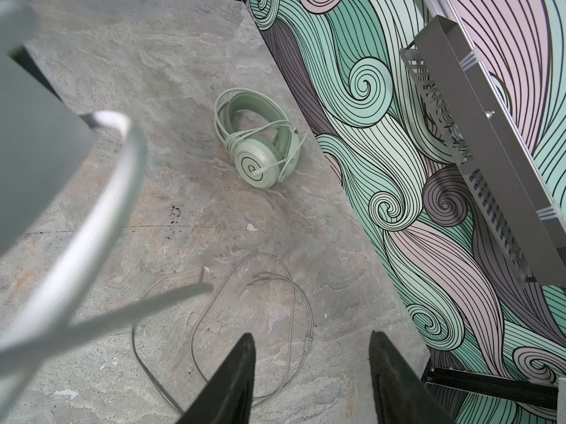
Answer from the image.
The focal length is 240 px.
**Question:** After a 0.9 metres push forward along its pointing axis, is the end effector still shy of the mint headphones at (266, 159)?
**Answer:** no

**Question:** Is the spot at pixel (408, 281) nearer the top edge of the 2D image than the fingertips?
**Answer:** yes

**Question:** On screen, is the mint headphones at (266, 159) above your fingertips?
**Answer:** yes

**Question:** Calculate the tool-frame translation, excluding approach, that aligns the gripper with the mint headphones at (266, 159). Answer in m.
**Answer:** 0.082 metres left, 0.039 metres down

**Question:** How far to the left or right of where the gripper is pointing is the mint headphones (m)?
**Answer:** 0.082 metres left

